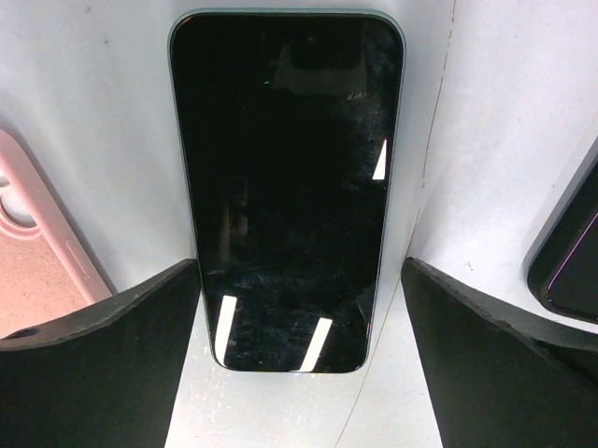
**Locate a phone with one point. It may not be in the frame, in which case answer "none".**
column 288, row 187

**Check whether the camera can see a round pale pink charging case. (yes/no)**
No.

